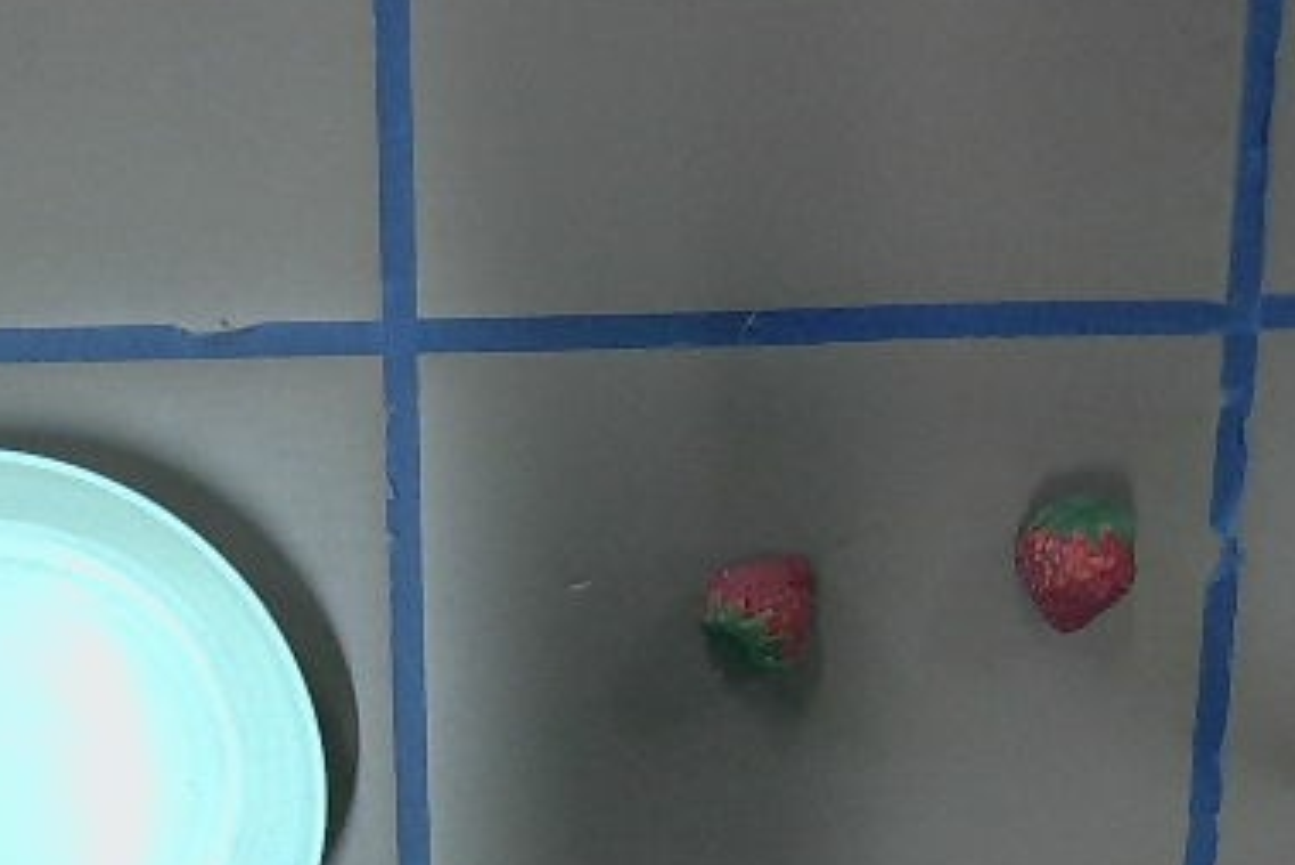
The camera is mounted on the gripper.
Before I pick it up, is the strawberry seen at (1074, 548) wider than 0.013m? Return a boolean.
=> True
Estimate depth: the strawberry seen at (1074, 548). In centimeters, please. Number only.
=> 43.6
